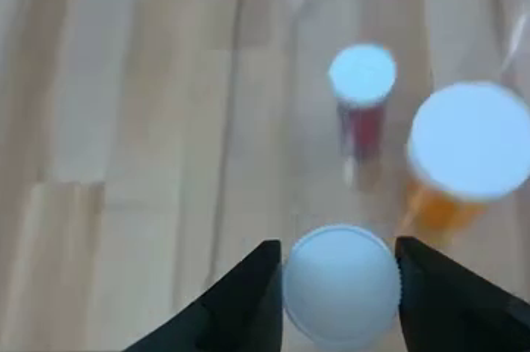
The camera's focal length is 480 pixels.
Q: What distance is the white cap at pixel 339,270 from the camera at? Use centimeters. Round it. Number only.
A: 10
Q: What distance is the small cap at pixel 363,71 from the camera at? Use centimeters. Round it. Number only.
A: 19
